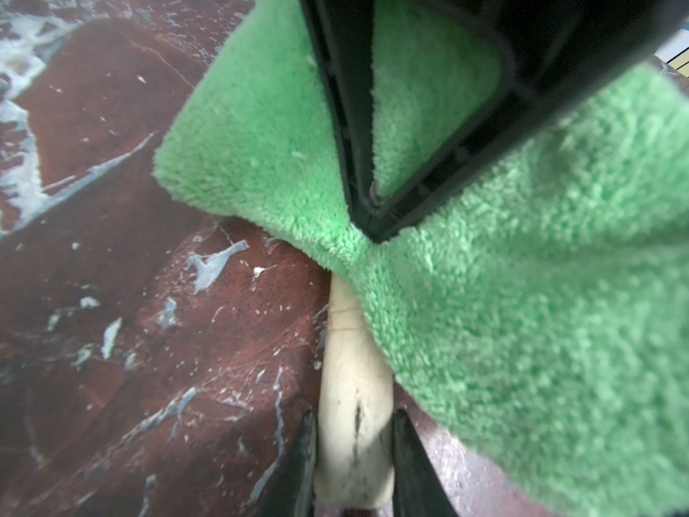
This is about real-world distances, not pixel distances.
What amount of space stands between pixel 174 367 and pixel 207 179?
62 mm

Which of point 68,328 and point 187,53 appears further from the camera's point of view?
point 187,53

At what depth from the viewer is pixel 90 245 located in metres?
0.111

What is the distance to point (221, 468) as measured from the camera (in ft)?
0.303

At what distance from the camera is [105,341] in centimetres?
10.0

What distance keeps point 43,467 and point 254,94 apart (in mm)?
114

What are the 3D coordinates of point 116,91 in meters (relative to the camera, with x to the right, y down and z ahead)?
(-0.107, -0.074, 0.140)

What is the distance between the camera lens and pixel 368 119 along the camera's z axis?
73 mm

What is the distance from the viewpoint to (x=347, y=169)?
0.268 feet

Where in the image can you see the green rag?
(568,312)

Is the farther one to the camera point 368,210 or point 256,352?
point 256,352

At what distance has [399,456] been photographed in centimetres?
7.3

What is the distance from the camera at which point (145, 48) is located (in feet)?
0.506

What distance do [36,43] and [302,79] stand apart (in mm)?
160

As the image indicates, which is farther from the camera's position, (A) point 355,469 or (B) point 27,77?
(B) point 27,77

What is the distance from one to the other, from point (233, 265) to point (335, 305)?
4.7cm

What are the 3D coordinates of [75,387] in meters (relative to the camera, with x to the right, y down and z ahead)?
(-0.084, 0.038, 0.093)

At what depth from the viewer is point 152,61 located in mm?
152
